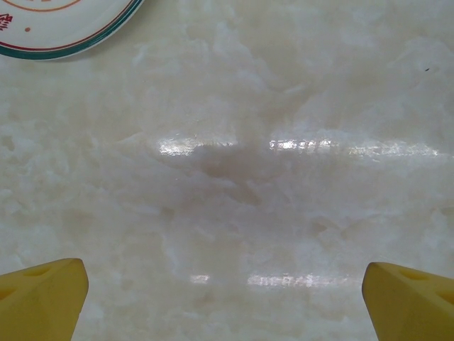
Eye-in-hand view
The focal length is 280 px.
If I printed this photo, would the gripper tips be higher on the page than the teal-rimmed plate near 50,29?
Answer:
no
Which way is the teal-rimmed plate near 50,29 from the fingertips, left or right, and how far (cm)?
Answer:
left by 13.3 centimeters
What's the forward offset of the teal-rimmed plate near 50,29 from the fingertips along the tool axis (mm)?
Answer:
166 millimeters
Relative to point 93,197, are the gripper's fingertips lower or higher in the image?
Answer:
lower
